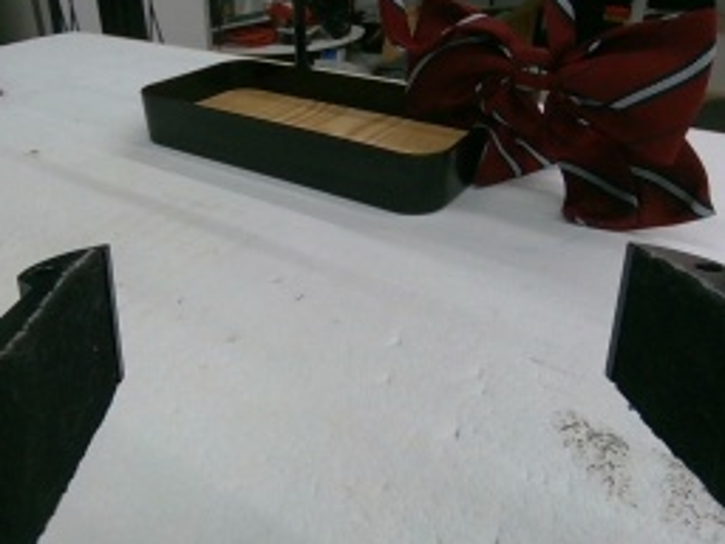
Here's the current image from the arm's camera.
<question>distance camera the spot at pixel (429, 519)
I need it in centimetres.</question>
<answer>15.5</answer>
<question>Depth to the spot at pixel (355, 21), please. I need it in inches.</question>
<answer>123.6</answer>
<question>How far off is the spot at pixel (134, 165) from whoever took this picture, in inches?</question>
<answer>13.1</answer>
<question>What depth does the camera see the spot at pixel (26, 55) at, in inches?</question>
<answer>22.0</answer>
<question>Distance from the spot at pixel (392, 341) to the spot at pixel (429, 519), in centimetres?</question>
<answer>6.8</answer>
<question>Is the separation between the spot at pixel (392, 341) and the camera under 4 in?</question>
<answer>No.</answer>
